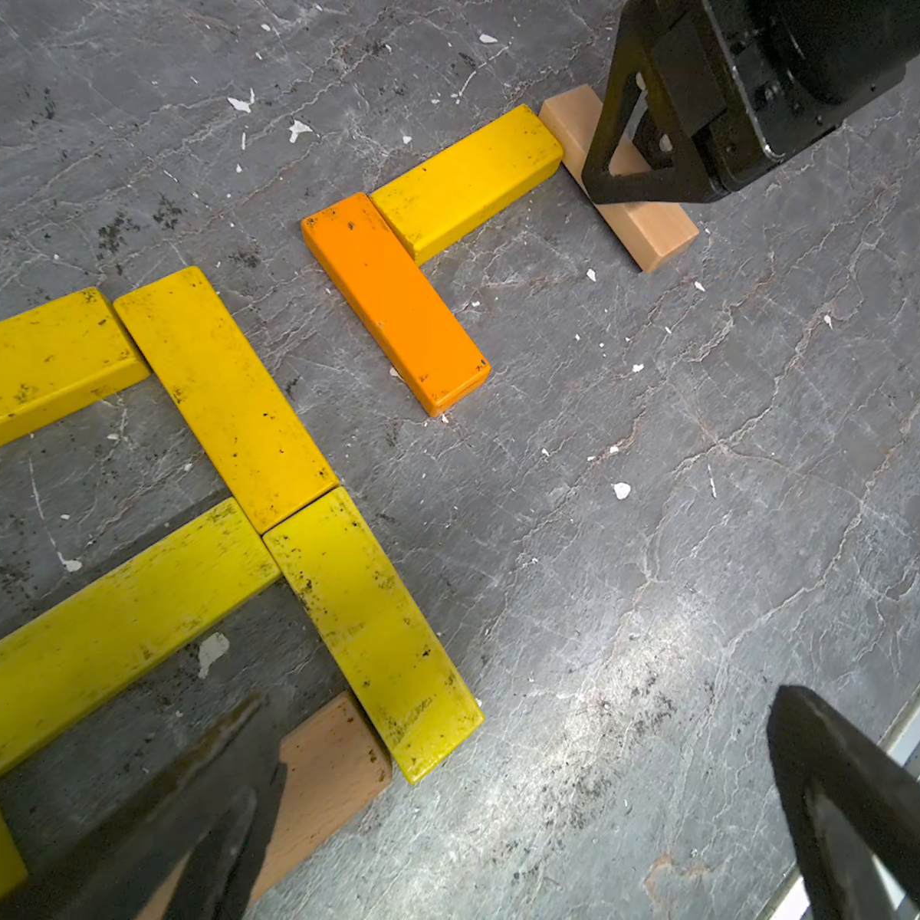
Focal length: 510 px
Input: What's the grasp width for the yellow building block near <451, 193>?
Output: 3.3 cm
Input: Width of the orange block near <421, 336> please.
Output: 3.0 cm
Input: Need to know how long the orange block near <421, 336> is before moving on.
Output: 8.9 cm
